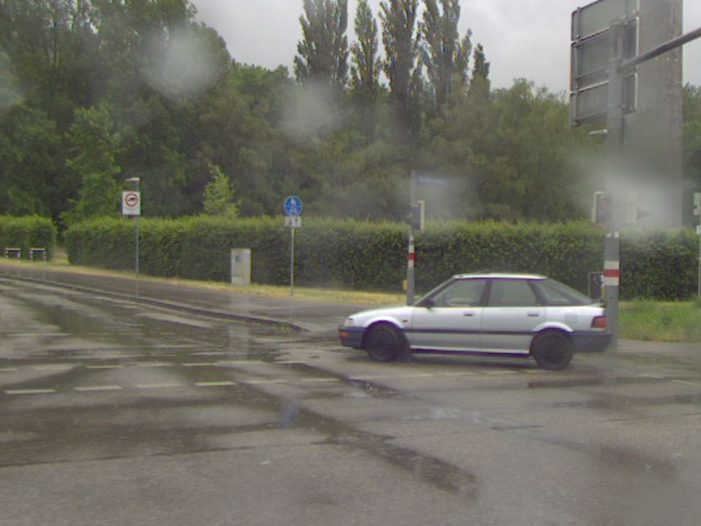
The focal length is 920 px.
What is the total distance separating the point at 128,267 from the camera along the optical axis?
4370 cm

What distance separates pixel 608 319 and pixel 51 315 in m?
8.01

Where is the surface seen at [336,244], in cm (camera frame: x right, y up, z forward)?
(-56, 73, 3628)

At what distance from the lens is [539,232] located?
3261cm

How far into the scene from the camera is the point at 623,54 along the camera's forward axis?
17303 millimetres

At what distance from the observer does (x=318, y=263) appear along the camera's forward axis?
36.6 meters

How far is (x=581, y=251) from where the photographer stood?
106 ft

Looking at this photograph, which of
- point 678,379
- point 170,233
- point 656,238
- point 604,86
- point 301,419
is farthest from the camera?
point 170,233

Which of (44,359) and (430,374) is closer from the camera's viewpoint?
(44,359)

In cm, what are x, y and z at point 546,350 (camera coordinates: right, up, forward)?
(289, -124, 1368)

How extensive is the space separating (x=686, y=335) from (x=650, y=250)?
1552 centimetres

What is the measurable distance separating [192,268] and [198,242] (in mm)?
1378

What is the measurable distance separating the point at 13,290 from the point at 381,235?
2306 cm

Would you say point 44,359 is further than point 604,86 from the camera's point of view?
No

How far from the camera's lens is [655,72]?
74363mm

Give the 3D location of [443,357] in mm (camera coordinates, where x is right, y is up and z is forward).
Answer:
(1380, -1346, 13729)

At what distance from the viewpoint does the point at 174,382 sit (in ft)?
33.9

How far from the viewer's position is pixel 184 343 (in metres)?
41.0

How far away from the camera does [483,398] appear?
13688 mm

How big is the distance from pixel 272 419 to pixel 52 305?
629 inches

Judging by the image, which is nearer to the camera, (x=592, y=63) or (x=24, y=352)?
(x=24, y=352)

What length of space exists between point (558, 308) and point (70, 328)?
7.09 meters

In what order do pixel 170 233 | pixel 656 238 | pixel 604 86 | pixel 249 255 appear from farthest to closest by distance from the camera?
pixel 170 233 > pixel 249 255 > pixel 656 238 > pixel 604 86
